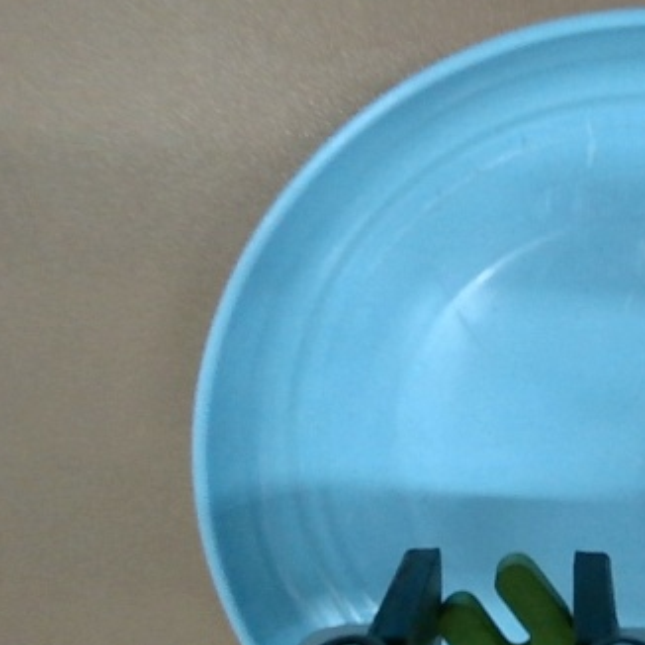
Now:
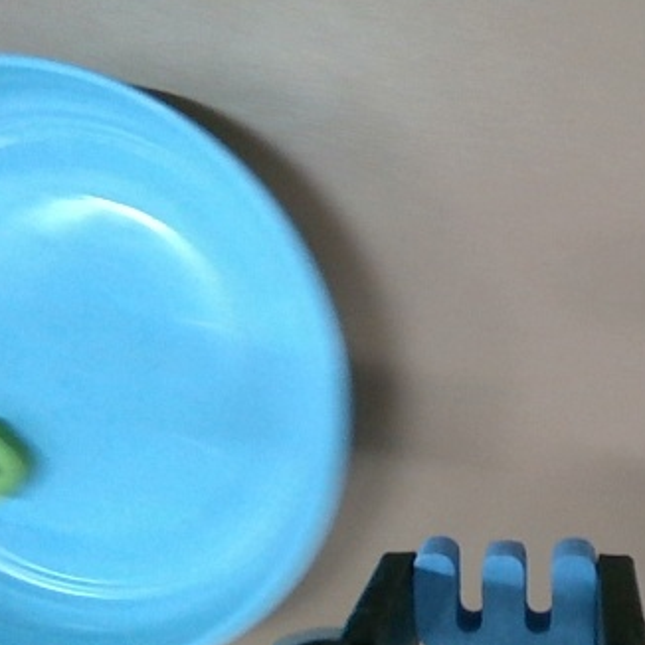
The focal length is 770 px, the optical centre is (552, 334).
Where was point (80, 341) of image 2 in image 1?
[643, 416]
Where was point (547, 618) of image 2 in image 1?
moved
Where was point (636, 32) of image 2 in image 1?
out of view
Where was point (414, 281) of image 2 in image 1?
out of view
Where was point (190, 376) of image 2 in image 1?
out of view
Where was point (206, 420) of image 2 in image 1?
out of view
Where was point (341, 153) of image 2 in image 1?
out of view
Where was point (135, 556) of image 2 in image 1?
out of view
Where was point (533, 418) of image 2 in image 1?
out of view
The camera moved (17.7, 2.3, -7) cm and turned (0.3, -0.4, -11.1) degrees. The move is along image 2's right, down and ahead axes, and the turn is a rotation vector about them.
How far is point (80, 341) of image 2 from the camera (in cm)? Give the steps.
Match in image 1: (643, 416)
Lens distortion: small
Corrected for the turn = (643, 416) rotated by (-0.3, 0.4, 11.1) degrees = (631, 437)
Parallax in x = 631 - 80 = 551 px
Pixels from centre = 631 - 552 = 79 px
Depth = (focal length * move right - pixels from centre * move ahead) / parallax = (770 * 17.7 - 79 * (-7)) / 551 = (13629 - (-553)) / 551 = 14182 / 551 = 25.7 cm
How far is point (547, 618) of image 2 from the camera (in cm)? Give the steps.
Match in image 1: it moved, so can't triangulate
Depth by eye ≈ 15.2 cm
